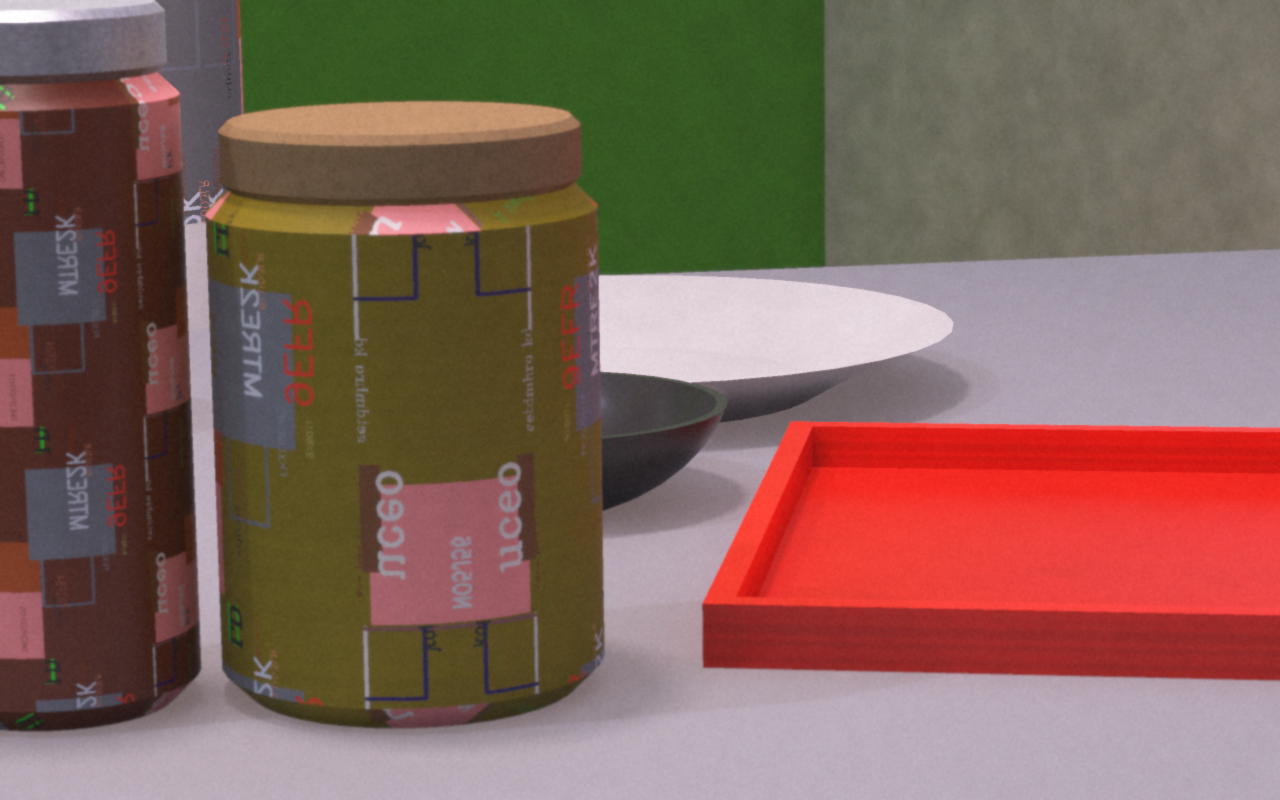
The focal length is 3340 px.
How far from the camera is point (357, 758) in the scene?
0.693 meters

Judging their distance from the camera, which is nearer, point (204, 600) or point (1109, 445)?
point (204, 600)

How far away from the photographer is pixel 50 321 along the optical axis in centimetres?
69.5

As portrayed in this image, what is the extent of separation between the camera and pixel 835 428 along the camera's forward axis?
96.5 cm

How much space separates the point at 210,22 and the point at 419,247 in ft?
1.869

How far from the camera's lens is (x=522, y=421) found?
0.706 metres

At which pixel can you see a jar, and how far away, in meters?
(406, 411), 0.696 meters

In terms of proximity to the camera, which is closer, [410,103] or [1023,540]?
[410,103]

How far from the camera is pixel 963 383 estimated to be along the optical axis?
1.117 metres

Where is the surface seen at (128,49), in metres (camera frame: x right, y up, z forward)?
(-0.107, 0.073, 0.698)

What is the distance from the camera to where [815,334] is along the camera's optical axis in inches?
45.40

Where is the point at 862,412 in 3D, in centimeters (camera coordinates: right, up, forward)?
(7.1, -0.4, 106.8)

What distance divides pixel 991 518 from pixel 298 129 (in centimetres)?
27.0

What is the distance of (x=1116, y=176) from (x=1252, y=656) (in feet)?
10.515

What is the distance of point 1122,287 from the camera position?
1.324 metres

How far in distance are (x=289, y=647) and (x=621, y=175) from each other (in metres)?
3.514

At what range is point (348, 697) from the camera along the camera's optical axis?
709 mm

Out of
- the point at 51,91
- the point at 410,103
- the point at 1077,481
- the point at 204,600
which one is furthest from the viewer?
the point at 1077,481
